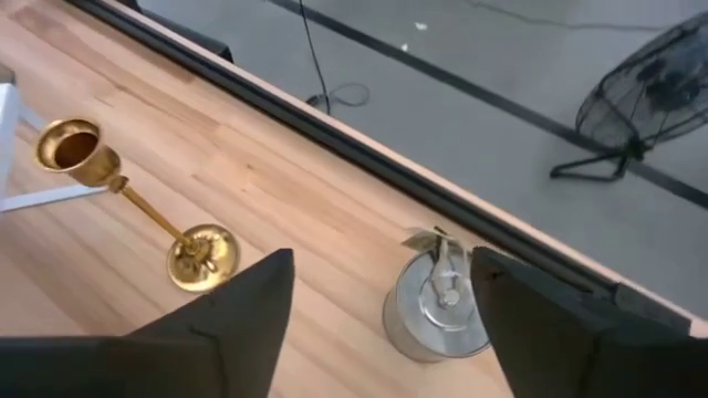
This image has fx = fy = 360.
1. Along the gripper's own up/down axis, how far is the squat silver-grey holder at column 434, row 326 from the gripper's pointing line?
Aligning the fingers with the squat silver-grey holder at column 434, row 326, as seen in the wrist camera, takes a vertical move of 4.4 in down.
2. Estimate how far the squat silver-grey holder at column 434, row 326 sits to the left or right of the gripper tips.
The TCP must translate sideways to align with the squat silver-grey holder at column 434, row 326, by 1.8 in right.
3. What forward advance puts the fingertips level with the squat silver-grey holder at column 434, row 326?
Measured along the approach axis, the fingertips are short of the squat silver-grey holder at column 434, row 326 by 4.1 in.
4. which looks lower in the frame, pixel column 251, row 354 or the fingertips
Pixel column 251, row 354 is lower in the frame.
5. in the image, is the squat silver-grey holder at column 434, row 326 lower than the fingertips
Yes.
